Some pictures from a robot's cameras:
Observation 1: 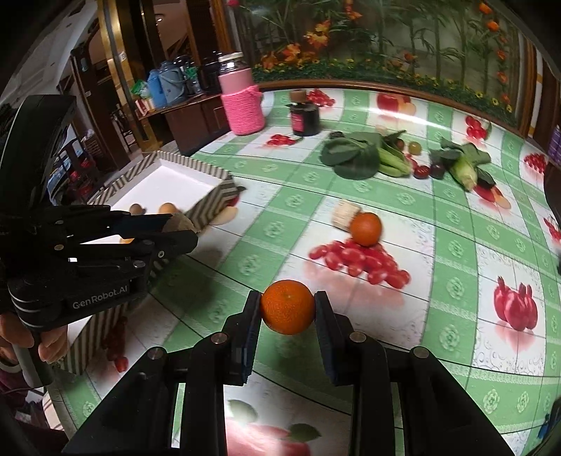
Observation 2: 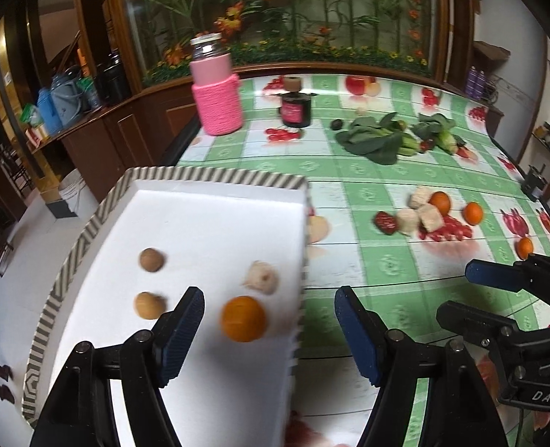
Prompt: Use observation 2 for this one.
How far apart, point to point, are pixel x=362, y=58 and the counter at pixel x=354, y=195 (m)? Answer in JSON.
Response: {"result_m": 1.179}

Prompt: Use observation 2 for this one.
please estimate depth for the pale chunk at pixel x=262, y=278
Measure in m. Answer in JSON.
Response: {"result_m": 0.165}

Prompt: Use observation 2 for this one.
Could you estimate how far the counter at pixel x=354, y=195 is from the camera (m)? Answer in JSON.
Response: {"result_m": 0.260}

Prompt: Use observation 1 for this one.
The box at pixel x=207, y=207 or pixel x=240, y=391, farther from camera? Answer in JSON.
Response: {"result": "box at pixel x=207, y=207"}

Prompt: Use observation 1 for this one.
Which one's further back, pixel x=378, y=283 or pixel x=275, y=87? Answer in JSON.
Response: {"result": "pixel x=275, y=87"}

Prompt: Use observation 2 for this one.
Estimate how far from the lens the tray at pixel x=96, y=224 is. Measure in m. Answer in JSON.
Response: {"result_m": 0.192}

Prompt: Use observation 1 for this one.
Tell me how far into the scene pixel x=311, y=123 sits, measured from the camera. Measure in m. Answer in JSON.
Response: {"result_m": 0.356}

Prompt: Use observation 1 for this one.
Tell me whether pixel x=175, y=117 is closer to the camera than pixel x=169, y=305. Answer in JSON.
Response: {"result": false}

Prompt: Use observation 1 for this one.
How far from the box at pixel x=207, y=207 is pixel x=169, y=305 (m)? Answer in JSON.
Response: {"result_m": 0.118}

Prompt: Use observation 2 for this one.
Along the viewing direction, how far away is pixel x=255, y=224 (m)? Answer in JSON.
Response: {"result_m": 0.229}

